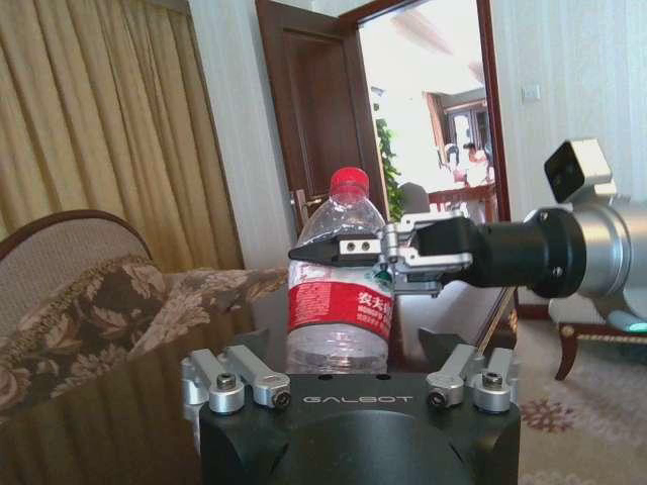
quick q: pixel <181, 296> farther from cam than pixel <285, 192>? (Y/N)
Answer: N.
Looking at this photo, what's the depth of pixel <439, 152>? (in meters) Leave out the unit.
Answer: 3.14
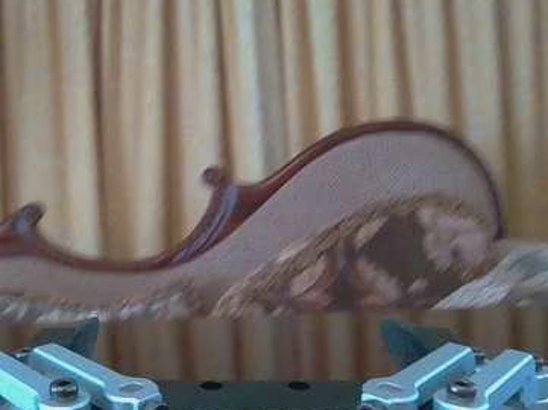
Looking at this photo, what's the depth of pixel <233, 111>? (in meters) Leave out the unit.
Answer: 2.24
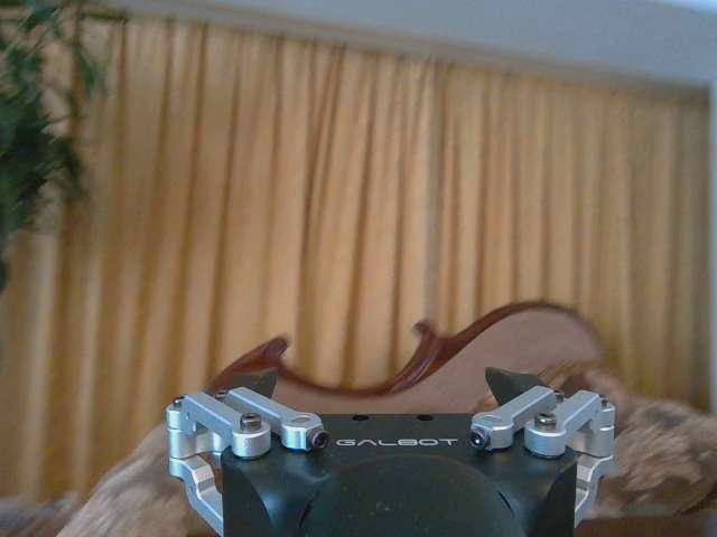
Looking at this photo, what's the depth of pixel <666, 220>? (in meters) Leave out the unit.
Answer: 2.61
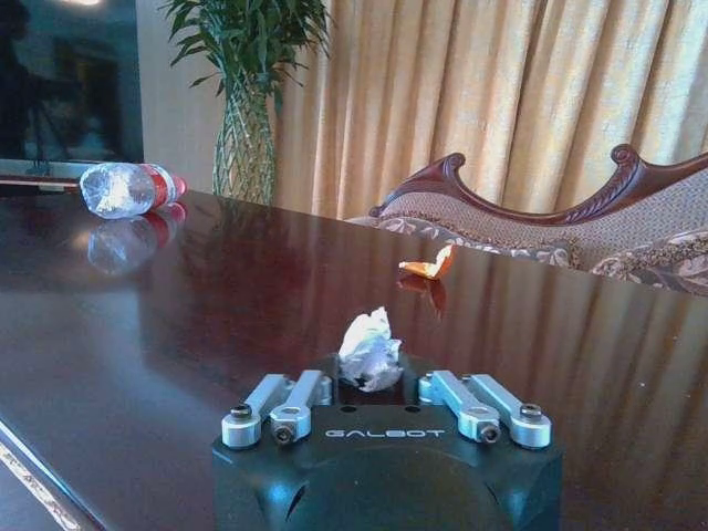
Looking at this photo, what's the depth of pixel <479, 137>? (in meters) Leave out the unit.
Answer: 2.14
